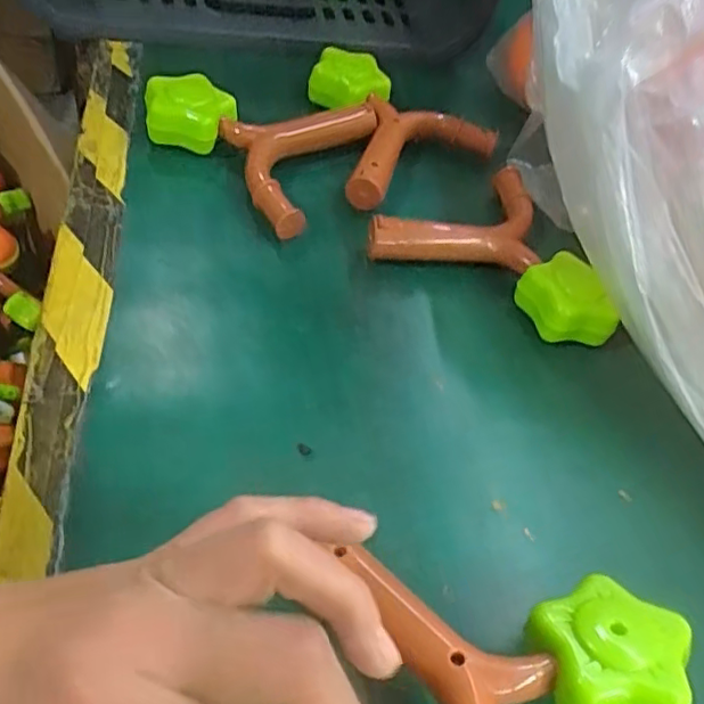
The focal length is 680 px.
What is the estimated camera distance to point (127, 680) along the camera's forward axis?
0.160 metres

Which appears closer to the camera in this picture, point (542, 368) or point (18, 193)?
point (542, 368)

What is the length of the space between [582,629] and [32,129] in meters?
1.192

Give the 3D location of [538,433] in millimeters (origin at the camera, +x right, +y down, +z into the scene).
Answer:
(118, 52, 430)

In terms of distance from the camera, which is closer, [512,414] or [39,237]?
[512,414]

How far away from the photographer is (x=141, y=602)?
0.176 meters

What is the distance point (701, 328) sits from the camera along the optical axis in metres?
0.373

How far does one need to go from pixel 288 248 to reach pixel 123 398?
0.527 feet

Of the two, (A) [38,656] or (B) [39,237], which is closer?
(A) [38,656]

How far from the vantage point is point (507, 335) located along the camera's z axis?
467 millimetres

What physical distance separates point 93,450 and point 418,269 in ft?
0.809

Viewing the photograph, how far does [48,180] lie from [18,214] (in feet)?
0.525

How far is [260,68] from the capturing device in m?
0.713

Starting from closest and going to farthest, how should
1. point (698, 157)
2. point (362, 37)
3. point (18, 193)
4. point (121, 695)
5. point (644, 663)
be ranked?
point (121, 695)
point (644, 663)
point (698, 157)
point (362, 37)
point (18, 193)

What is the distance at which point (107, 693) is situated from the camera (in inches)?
6.21

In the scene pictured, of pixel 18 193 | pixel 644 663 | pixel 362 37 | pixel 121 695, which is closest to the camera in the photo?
pixel 121 695

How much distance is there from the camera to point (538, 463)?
416mm

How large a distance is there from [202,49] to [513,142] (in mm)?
319

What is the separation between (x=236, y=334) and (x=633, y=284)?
250 millimetres

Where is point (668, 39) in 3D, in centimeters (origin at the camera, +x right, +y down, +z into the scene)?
(19.0, -18.8, 40.8)

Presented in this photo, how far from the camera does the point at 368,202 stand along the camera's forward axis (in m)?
0.511

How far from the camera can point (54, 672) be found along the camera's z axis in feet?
0.520

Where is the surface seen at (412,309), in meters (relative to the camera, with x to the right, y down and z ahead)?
(0.042, -0.029, 0.465)
